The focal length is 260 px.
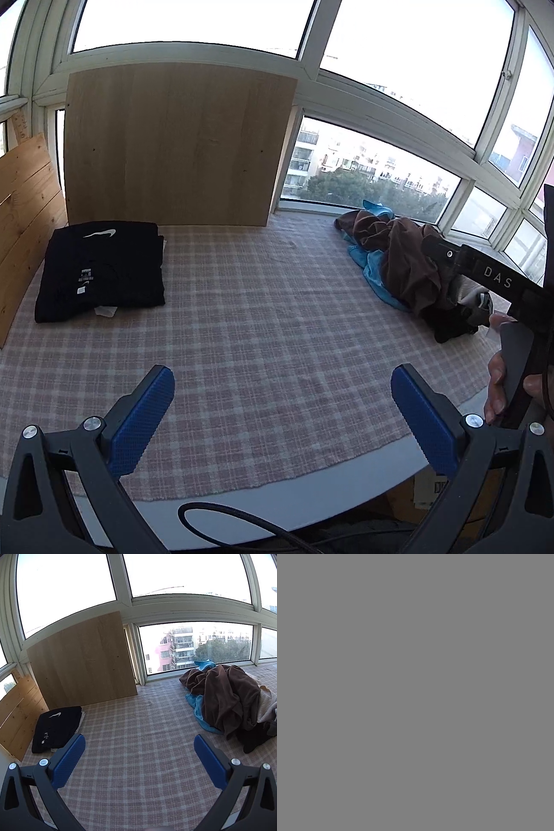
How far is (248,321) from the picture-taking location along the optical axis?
0.45 m

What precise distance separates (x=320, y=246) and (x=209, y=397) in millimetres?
477

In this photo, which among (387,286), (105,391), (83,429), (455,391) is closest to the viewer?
(83,429)

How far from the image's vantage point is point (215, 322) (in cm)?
43.0

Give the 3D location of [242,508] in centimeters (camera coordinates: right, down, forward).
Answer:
(-4.4, 28.0, 22.4)

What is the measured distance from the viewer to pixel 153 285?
17.02 inches

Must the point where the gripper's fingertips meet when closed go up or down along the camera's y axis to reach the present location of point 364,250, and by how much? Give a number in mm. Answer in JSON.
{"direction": "up", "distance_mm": 116}

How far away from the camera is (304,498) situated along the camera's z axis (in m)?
0.25

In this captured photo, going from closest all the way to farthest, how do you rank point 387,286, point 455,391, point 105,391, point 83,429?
1. point 83,429
2. point 105,391
3. point 455,391
4. point 387,286

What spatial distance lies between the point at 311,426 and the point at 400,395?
288 mm

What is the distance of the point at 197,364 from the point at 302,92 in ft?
2.21

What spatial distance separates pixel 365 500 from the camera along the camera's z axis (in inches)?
9.84

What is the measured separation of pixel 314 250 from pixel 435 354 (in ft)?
1.26

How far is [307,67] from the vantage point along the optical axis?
0.53 meters

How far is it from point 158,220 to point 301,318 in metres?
0.43

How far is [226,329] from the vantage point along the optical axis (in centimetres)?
42.7

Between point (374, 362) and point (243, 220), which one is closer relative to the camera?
point (374, 362)

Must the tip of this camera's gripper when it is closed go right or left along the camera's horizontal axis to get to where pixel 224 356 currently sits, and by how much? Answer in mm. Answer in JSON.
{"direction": "left", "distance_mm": 84}

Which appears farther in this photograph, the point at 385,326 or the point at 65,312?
the point at 385,326

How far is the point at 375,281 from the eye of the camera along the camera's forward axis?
1.989ft

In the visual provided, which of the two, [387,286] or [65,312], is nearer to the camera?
[65,312]

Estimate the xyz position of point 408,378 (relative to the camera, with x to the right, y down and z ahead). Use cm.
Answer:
(5.2, 3.9, 8.8)

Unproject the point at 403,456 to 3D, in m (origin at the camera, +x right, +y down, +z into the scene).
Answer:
(0.199, 0.282, 0.307)

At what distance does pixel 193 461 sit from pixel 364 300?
0.47m

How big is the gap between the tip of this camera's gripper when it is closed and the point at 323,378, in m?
0.30

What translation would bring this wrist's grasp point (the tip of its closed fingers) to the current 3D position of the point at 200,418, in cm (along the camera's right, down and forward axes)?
(-10.7, 14.8, 17.7)

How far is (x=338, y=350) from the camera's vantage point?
1.466 feet
